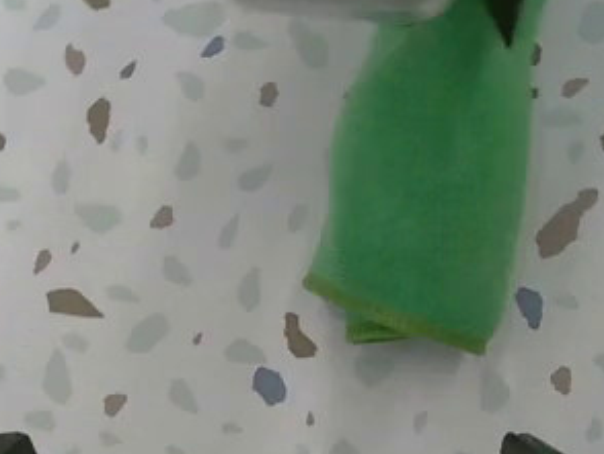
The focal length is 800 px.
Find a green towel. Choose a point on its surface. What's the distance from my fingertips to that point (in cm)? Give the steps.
Where the fingertips would meet: pixel (264, 451), depth ~ 14.8 cm
Green towel: pixel (430, 146), depth ~ 24.4 cm
Ahead = object depth - fingertip depth = 24.4 - 14.8 = 9.6 cm
Right of the fingertips ~ 4.5 cm
Down from the fingertips ~ -7.7 cm
Distance = sqrt(ahead**2 + right**2 + down**2) = sqrt(9.6**2 + 4.5**2 + (-7.7)**2) = 13.1 cm
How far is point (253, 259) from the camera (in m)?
0.32
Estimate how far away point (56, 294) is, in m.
0.34
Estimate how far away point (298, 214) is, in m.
0.32
